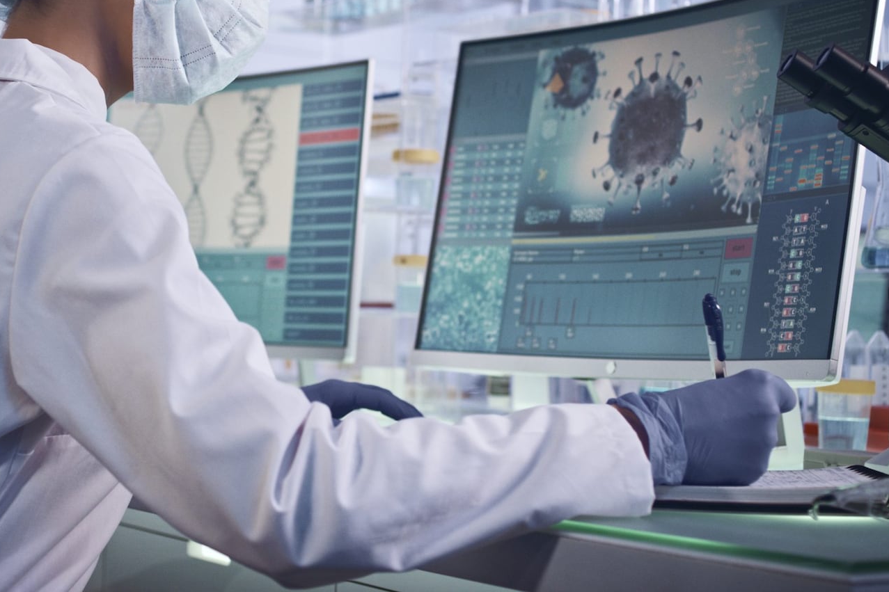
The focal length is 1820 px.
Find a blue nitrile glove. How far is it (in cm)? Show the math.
Position in the image: (712, 428)
Edges: (648, 441), (795, 405)
Apparent size = sqrt((795 - 648)^2 + (441 - 405)^2) = 151 px
Physical size ≈ 11.0 cm
Distance = focal length * physical size / apparent size = 1820 * 11.0 / 151 = 132.6 cm
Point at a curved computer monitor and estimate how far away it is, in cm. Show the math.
Position in the image: (654, 193)
Edges: (418, 330), (876, 44)
Apparent size = sqrt((876 - 418)^2 + (330 - 44)^2) = 540 px
Physical size ≈ 49.6 cm
Distance = focal length * physical size / apparent size = 1820 * 49.6 / 540 = 167.2 cm
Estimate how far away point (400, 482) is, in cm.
121.3
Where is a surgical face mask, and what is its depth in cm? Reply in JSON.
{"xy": [195, 32], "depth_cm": 152.0}
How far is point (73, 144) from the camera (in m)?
1.283
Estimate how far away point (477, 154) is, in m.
1.858
